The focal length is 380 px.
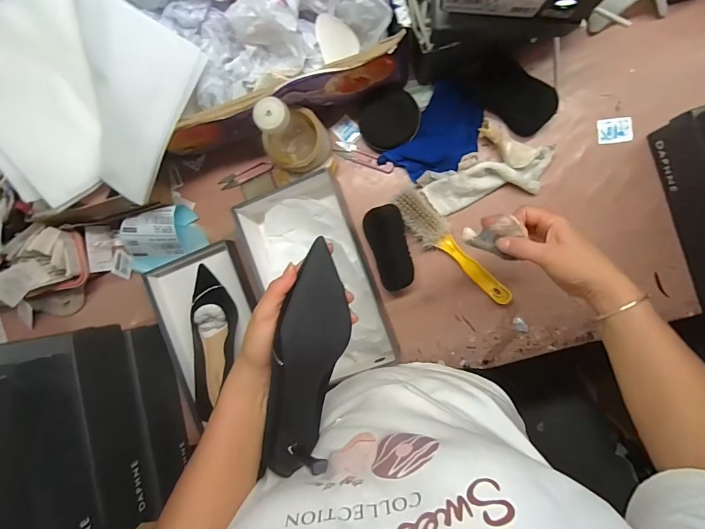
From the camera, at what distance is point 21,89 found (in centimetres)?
51.8

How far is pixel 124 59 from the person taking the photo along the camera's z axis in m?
0.47

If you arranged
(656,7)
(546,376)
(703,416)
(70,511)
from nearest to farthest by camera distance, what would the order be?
(703,416), (70,511), (656,7), (546,376)

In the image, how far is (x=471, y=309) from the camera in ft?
1.96

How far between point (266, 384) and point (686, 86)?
0.70m

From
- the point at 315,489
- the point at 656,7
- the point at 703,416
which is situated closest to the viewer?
the point at 315,489

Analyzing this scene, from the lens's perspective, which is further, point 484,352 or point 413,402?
point 484,352

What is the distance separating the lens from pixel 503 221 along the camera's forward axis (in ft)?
1.42

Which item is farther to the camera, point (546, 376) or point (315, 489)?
point (546, 376)

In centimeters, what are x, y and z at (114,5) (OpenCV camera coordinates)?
(-28.3, -30.8, 45.5)

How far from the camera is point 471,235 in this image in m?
0.46

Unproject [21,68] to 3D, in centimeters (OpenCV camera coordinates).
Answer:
(-44.8, -26.6, 51.5)

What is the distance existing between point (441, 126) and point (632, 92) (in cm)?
27.4

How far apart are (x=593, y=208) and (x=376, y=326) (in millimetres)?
366

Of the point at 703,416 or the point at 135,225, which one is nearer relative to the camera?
the point at 703,416

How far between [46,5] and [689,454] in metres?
0.86

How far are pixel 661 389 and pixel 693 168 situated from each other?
1.051 feet

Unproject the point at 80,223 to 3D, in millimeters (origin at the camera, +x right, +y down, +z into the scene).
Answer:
(-461, -69, 644)

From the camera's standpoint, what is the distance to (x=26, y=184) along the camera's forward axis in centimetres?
53.1

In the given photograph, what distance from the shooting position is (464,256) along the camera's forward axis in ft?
1.95

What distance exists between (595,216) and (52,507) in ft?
2.59

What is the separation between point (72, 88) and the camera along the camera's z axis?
0.53 meters

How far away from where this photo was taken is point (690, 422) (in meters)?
0.32
